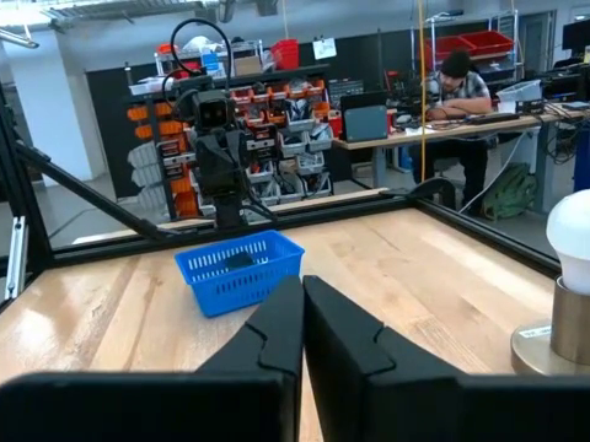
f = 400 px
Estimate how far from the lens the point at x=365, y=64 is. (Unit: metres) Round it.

3.8 metres.

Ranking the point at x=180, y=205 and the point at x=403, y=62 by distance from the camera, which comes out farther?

The point at x=403, y=62.

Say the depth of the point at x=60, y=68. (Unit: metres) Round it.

4.2 metres.

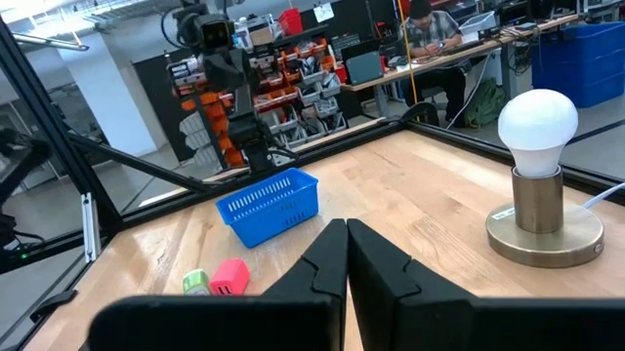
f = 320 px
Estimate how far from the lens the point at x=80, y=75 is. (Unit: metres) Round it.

4.3 metres.

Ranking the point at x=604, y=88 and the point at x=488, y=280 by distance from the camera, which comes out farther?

The point at x=604, y=88.

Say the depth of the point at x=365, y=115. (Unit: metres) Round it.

3.3 metres.

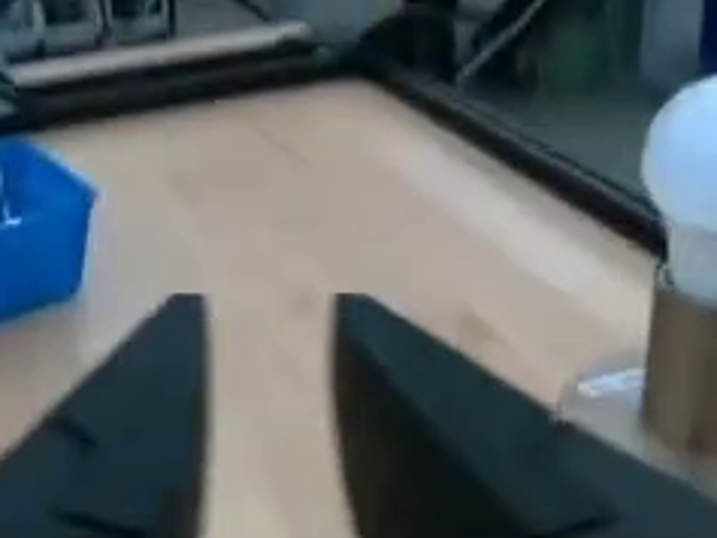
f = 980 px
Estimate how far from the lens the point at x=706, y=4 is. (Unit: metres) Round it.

3.1 metres.

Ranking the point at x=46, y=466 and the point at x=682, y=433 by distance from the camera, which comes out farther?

The point at x=682, y=433.

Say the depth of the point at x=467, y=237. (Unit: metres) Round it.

0.6 metres.

